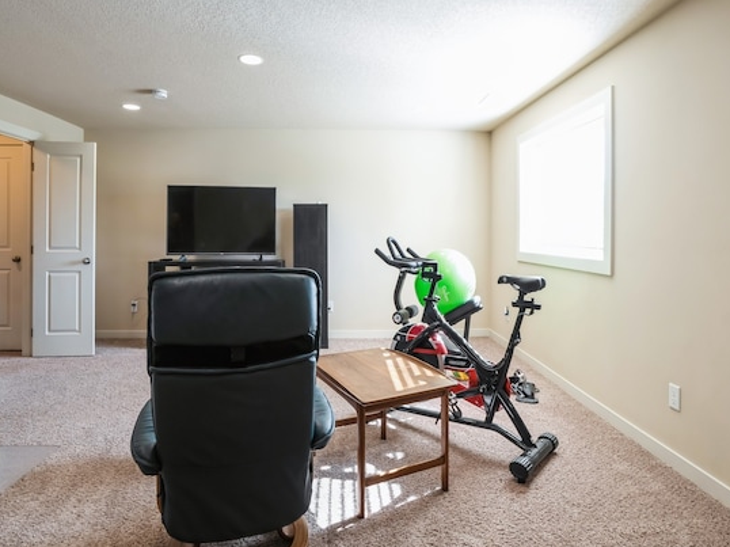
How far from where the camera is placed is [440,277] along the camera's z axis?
270cm

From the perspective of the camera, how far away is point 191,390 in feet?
3.97

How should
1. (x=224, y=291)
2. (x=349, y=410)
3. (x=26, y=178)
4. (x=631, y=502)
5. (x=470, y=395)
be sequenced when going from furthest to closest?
(x=26, y=178)
(x=349, y=410)
(x=470, y=395)
(x=631, y=502)
(x=224, y=291)

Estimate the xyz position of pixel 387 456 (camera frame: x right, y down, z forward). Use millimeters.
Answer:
(113, 964, 2290)

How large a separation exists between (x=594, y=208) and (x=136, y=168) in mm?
4619

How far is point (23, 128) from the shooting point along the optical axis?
3815 millimetres

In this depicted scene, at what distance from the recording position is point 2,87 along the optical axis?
3.42 meters

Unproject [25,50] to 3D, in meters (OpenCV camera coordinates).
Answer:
(-2.26, -1.48, 2.76)

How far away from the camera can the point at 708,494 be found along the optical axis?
2.04m

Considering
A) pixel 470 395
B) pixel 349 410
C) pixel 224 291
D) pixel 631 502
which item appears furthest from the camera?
pixel 349 410

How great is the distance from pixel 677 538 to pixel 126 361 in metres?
4.13

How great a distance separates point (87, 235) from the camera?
415 centimetres

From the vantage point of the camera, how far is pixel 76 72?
10.3ft

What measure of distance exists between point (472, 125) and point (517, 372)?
10.3 feet

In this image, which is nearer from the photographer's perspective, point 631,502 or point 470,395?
point 631,502

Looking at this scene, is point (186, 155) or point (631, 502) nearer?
point (631, 502)

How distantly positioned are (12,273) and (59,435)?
108 inches

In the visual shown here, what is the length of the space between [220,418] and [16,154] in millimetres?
4594

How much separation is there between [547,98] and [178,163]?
3.85 m

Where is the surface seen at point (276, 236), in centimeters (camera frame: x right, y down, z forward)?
(-100, -41, 478)

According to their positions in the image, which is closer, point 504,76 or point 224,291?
point 224,291

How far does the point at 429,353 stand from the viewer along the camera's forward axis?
279 centimetres

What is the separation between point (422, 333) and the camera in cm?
276
